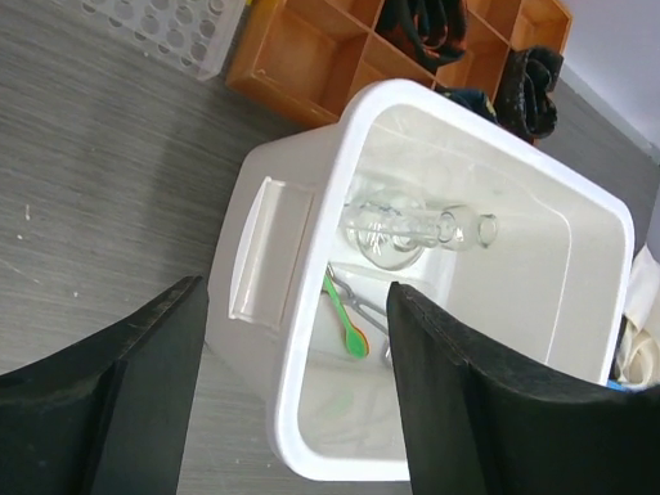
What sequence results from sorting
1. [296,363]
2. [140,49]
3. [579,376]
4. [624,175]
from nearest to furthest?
[296,363] < [140,49] < [579,376] < [624,175]

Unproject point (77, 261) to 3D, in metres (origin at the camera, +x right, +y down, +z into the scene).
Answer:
(-0.184, 0.010, 0.358)

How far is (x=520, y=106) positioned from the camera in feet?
1.686

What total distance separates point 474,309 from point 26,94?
1.499 feet

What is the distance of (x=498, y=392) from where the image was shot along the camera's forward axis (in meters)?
0.070

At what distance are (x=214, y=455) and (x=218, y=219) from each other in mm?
207

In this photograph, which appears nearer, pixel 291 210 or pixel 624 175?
pixel 291 210

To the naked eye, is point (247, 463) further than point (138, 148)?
Yes

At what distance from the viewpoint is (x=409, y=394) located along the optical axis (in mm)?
119

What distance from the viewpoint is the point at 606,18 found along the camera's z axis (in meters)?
0.589

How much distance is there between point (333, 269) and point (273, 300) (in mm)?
208

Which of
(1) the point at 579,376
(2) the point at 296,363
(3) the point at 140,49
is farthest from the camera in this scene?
(1) the point at 579,376

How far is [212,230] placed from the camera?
0.415 metres

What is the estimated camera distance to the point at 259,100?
42.0cm

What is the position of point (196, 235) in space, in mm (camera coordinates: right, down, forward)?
(-110, -10, 407)

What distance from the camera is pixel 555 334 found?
1.572 ft

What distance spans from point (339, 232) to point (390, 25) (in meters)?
0.191

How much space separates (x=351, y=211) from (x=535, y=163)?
0.567 feet

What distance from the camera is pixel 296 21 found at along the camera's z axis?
435 mm

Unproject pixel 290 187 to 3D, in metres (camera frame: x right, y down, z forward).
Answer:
(-0.023, -0.035, 0.292)

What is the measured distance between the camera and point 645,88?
0.705 m

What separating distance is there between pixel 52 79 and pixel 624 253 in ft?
1.570

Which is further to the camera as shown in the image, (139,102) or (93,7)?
(139,102)
